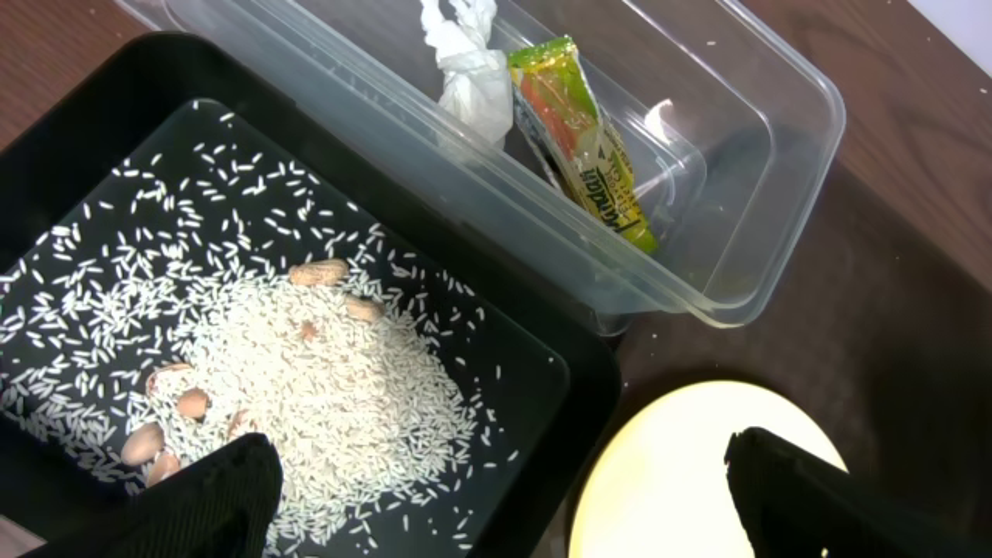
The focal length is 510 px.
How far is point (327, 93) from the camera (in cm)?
21.1
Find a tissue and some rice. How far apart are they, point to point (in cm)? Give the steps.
Tissue: at (464, 78), depth ≈ 25.4 cm
Rice: at (295, 372), depth ≈ 24.0 cm
Gap in the image plane ≈ 16.7 cm
Depth gap = 25.4 - 24.0 = 1.4 cm
Straight-line distance = √(gap in the image plane² + depth gap²) = √(16.7² + 1.4²) = 16.8 cm
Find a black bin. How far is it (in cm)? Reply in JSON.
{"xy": [533, 450], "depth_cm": 26.6}
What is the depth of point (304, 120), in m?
0.23
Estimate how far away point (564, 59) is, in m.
0.28
